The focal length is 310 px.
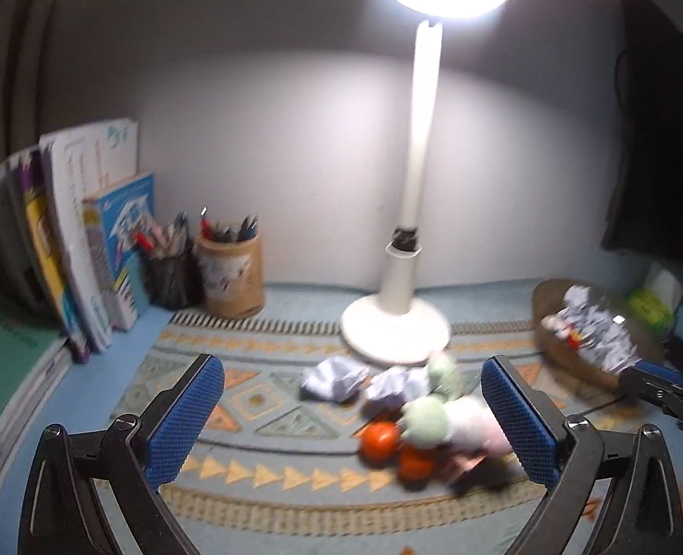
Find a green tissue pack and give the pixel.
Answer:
(650, 307)

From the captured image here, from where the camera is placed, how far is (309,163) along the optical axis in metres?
0.44

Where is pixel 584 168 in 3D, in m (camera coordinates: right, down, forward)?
(0.463, -0.205, 0.425)

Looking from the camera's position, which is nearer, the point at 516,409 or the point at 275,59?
the point at 516,409

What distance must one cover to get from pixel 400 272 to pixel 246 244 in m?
0.22

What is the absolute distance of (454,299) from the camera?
1.736ft

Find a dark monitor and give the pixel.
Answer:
(680, 159)

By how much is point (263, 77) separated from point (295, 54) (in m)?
0.06

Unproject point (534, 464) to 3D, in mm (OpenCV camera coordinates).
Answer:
(52, 52, 61)

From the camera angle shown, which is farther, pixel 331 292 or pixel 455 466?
pixel 331 292

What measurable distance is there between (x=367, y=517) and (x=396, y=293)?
306mm

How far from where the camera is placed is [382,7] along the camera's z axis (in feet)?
1.05

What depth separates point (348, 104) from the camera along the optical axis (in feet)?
1.29

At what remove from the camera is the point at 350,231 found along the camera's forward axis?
1.603 feet

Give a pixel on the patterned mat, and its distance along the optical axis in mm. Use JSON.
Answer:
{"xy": [263, 475], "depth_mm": 243}

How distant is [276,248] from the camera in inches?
19.67

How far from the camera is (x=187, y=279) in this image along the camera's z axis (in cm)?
45.9

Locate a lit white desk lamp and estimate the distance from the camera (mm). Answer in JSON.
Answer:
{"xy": [399, 324], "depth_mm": 441}

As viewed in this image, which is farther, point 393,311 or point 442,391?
point 393,311

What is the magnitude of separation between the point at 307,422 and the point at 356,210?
1.031ft

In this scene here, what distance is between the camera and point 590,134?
0.39m
